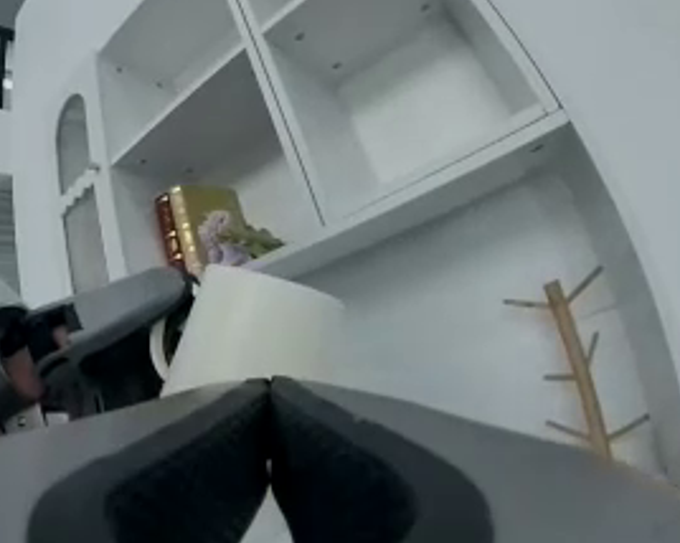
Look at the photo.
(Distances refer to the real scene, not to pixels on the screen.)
Pixel [69, 361] and pixel [392, 100] are 62.8 centimetres apart.
The real-world distance between pixel [97, 361] and pixel [318, 77] is approximately 57.5 centimetres.
The distance from the camera to pixel [313, 82] is 58.1 centimetres.
The distance from the camera to pixel [328, 282] is 73.2 centimetres.
A straight line from pixel [313, 82] to pixel [328, 282] would be 36.6 centimetres long.
The camera sees pixel [597, 158] at a depth of 32.2 centimetres.
